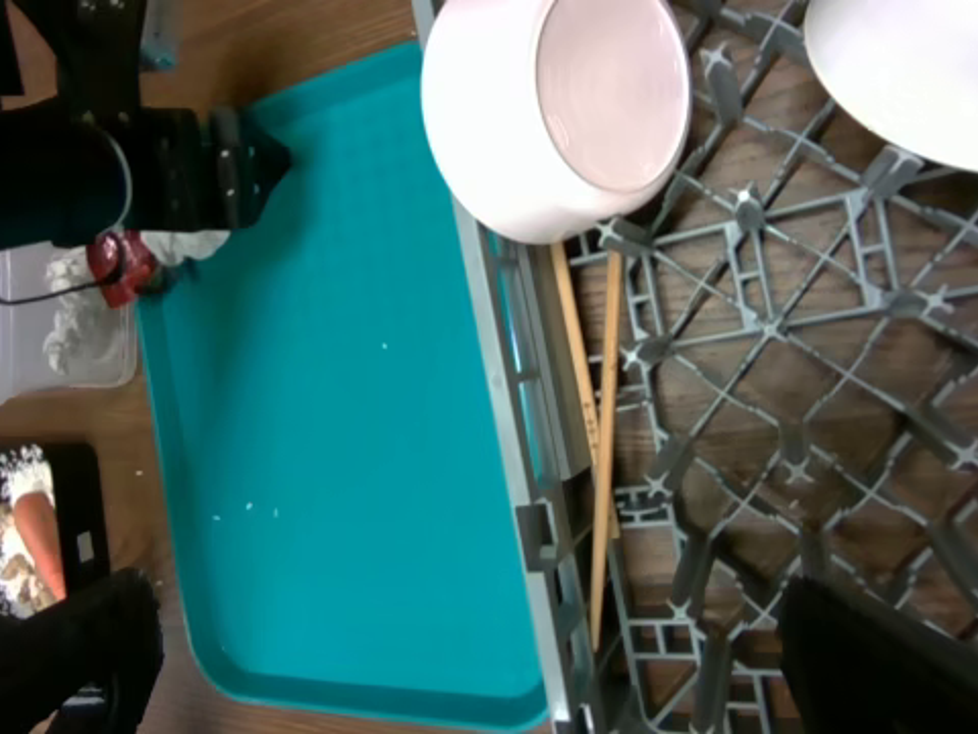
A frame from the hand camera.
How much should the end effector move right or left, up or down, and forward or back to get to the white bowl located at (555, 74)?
Right 29 millimeters; up 67 millimeters; forward 186 millimeters
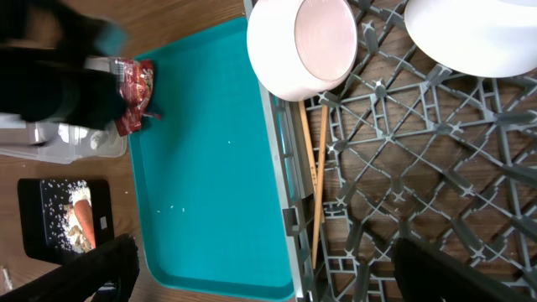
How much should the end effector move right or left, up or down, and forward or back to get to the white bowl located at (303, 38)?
Right 31 millimeters; up 61 millimeters; forward 186 millimeters
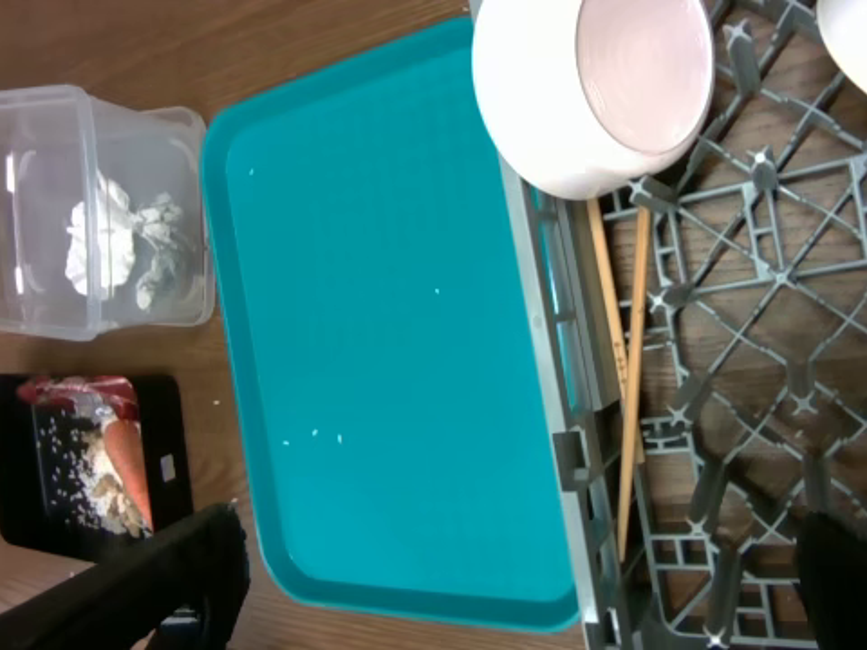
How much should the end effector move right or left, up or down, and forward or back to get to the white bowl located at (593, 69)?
Right 27 millimeters; up 66 millimeters; forward 183 millimeters
